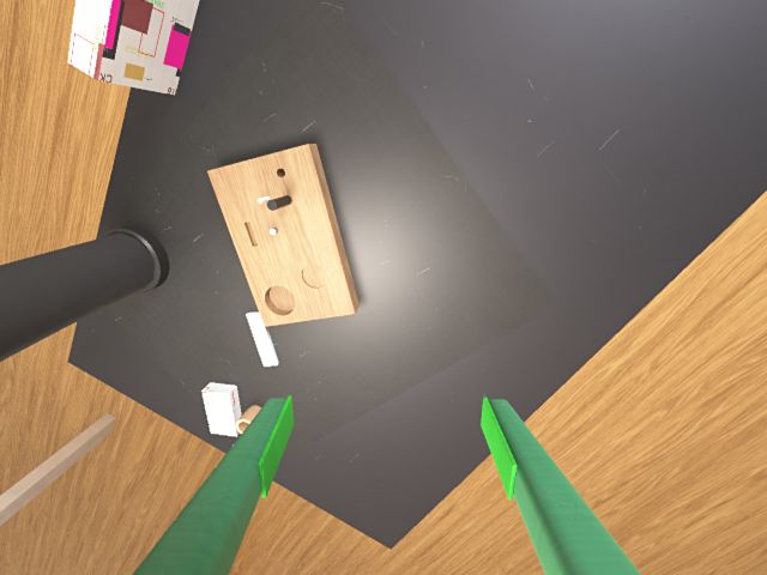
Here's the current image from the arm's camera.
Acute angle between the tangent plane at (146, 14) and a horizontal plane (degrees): 90
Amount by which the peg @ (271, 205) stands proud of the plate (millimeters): 38
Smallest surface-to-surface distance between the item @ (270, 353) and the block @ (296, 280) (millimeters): 12
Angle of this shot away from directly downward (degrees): 23
